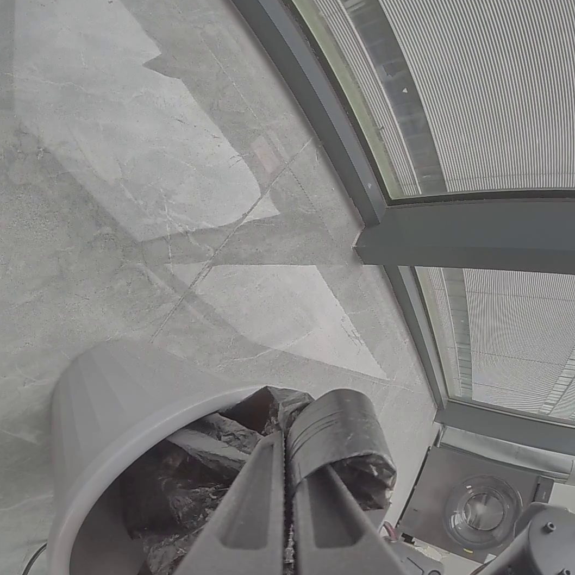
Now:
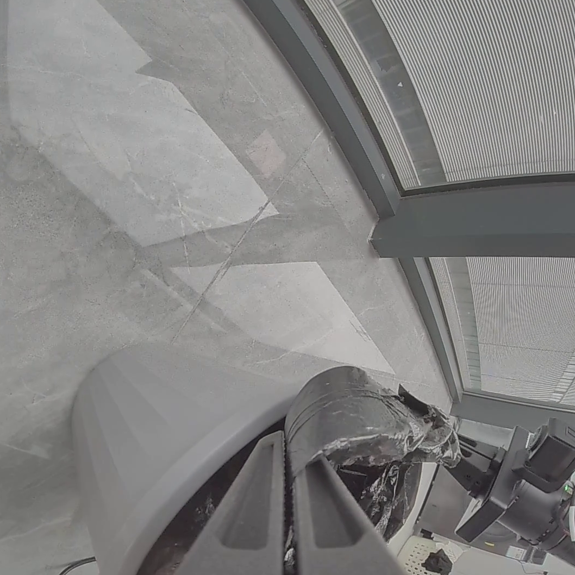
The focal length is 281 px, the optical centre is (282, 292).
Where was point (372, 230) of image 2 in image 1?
[357, 237]
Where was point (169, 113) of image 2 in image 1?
[160, 123]
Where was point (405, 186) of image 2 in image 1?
[393, 195]
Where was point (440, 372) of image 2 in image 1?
[424, 378]
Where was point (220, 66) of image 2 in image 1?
[212, 77]
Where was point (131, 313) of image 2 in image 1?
[117, 308]
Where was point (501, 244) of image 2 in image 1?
[480, 257]
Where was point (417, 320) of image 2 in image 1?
[401, 327]
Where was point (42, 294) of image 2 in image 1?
[36, 288]
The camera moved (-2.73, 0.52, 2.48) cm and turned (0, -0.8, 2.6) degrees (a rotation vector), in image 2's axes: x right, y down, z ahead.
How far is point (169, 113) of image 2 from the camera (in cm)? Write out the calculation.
Match in image 1: (160, 123)
Lens distortion: too large to triangulate
Estimated depth: about 29.2 cm
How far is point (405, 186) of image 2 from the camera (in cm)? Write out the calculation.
Match in image 1: (393, 195)
Lens distortion: too large to triangulate
Estimated depth: about 65.2 cm
